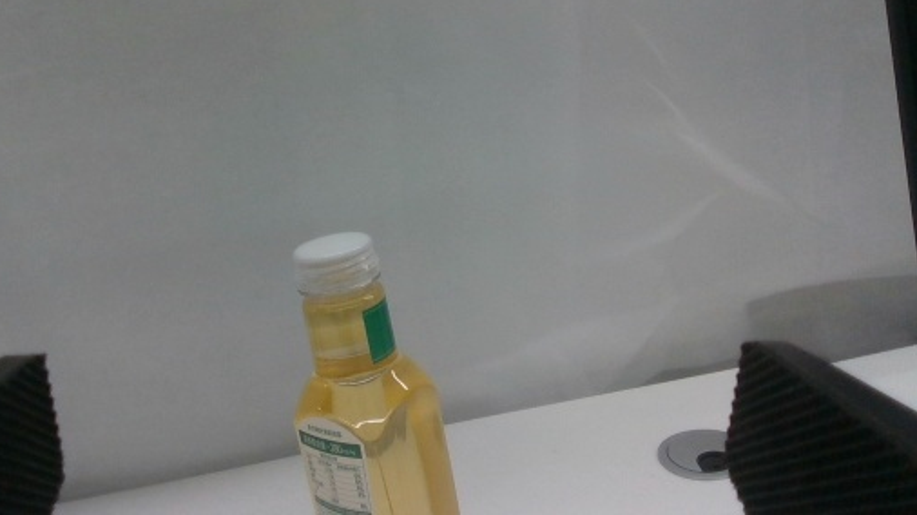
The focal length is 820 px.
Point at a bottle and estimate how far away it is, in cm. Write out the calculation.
Pixel: (370, 423)
Endpoints: (304, 391), (419, 370)
Size in the image = sqrt((419 - 304)^2 + (391 - 370)^2) = 117 px
Physical size: about 5.5 cm
Distance from the camera = focal length * physical size / size in the image = 820 * 5.5 / 117 = 38.5 cm
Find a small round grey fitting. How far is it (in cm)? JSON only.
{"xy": [691, 452], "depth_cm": 51.5}
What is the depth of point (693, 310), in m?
0.640
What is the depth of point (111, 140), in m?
0.560
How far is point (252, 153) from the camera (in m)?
0.571
